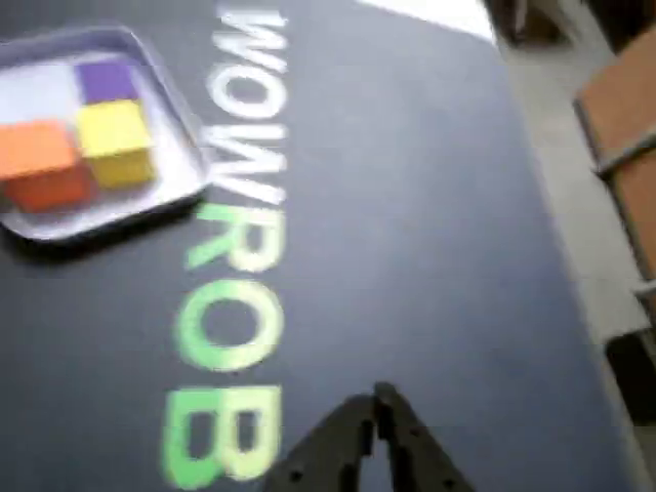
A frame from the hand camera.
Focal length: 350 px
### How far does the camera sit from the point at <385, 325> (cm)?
about 18.6 cm

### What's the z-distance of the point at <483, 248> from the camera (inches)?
about 9.1 in

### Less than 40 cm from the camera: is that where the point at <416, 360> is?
yes

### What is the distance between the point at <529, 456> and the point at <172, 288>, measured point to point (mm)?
about 199 mm

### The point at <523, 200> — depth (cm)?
about 26.1 cm

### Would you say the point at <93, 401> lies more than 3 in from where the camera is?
yes

